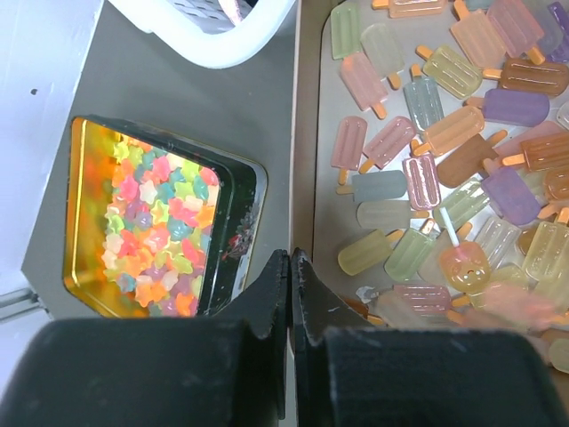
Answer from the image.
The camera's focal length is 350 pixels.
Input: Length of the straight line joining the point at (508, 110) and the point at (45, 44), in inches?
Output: That's roughly 15.3 in.
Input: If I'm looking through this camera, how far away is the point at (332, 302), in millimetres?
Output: About 89 mm.
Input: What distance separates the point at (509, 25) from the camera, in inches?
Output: Its depth is about 6.7 in.
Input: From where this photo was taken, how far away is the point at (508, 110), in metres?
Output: Around 0.173 m.
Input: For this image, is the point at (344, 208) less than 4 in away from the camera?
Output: No
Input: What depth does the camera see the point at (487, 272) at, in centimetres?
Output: Around 18.4 cm.
